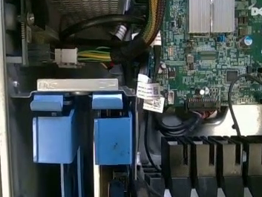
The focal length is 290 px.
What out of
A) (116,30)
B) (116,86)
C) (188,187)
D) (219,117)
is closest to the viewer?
(116,86)

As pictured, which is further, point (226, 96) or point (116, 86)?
point (226, 96)

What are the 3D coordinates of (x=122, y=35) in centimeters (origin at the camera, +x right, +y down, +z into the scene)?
(-0.9, -6.4, 29.7)

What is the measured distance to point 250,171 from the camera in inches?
9.27

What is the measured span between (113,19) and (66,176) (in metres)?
0.114

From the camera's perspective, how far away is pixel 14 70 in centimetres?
15.4

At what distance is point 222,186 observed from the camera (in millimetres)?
234

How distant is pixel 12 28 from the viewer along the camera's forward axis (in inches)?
6.18

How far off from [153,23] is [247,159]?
0.419 feet

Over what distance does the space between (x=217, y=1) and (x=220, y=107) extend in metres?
0.108

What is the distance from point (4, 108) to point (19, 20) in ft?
0.181

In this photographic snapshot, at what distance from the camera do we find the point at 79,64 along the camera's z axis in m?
0.231

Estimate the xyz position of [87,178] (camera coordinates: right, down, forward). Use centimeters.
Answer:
(-3.1, 5.7, 20.6)

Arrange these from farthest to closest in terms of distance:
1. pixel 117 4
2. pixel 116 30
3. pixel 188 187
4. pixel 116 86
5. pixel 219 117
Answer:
pixel 219 117 > pixel 116 30 > pixel 188 187 > pixel 117 4 > pixel 116 86

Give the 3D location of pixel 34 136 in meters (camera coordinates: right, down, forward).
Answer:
(-0.053, 0.021, 0.156)

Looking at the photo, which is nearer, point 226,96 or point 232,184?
point 232,184

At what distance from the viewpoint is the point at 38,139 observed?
0.518 ft

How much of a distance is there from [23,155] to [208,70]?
0.204m

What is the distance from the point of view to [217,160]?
0.774 feet

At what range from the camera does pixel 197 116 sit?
0.299 meters

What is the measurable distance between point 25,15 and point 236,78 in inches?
8.15

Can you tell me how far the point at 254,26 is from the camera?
0.301 metres
